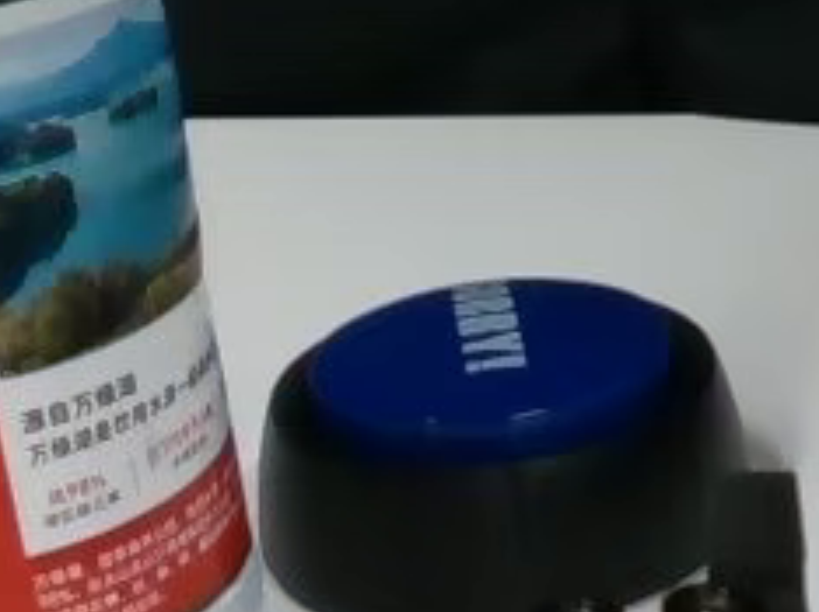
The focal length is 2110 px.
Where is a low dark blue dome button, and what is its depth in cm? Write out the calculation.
Pixel: (495, 452)
Edge pixels: (264, 456), (736, 456)
Size in the image = 736 - 264 = 472 px
Actual size ≈ 8.1 cm
Depth = focal length · actual size / size in the image = 2110 · 8.1 / 472 = 36.2 cm
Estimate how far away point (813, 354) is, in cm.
44.5
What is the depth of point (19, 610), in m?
0.270
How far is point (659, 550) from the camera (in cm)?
35.1
